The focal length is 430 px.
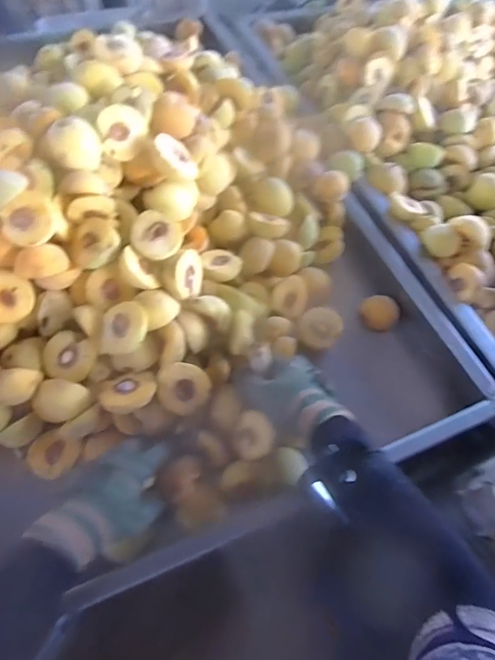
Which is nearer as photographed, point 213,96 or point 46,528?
point 46,528

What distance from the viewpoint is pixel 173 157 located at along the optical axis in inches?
21.04

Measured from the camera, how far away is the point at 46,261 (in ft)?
1.589

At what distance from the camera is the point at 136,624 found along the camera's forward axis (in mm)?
620

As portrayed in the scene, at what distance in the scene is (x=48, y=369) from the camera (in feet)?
1.644

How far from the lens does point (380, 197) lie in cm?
73.4

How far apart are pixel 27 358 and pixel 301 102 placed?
75.0cm

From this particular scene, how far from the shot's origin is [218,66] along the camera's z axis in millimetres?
736

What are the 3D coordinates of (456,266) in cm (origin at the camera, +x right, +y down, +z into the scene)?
(31.7, -9.6, 65.4)

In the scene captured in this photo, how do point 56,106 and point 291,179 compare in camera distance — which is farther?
point 291,179

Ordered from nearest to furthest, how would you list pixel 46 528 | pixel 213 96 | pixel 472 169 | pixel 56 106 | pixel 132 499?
pixel 46 528
pixel 132 499
pixel 56 106
pixel 213 96
pixel 472 169

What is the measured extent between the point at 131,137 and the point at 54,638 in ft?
1.759

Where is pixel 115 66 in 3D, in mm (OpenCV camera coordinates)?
(-178, -354, 579)

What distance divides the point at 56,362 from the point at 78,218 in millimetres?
176

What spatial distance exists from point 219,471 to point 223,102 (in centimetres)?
56.5

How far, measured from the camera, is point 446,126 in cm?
81.1

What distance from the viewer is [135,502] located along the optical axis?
1.397 ft

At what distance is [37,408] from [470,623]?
1.493 ft

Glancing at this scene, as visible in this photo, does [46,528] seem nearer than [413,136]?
Yes

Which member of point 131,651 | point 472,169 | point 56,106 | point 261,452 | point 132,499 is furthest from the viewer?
point 472,169

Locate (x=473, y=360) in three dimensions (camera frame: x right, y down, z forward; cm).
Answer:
(30.9, 4.2, 58.8)

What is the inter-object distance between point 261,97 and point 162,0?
129.2cm

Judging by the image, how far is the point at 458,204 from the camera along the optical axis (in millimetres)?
777
